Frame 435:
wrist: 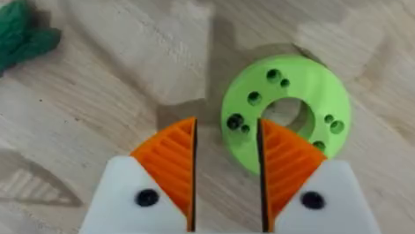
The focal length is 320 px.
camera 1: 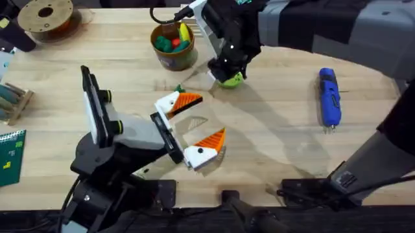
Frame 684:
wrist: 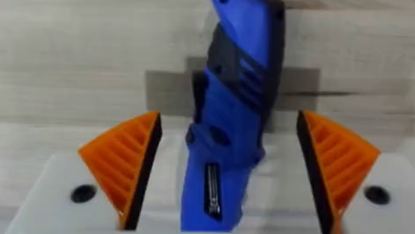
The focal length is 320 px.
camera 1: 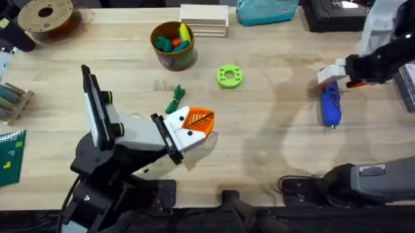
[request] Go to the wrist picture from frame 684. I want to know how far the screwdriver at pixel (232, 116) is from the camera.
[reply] 20 centimetres.
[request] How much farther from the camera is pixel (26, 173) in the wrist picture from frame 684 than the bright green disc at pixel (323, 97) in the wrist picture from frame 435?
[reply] 9 centimetres.
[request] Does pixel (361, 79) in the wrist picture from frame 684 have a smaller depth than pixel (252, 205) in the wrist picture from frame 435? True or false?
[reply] True.
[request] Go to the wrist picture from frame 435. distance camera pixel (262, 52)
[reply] 22 centimetres.
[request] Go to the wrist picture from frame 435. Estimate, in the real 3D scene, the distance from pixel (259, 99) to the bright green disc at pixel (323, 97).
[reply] 4 centimetres.
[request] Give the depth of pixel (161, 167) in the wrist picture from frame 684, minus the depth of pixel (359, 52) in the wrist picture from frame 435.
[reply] 6 centimetres.
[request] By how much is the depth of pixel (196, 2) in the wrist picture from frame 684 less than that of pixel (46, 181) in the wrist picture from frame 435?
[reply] 4 centimetres.
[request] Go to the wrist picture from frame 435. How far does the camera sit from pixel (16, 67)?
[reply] 22 centimetres.
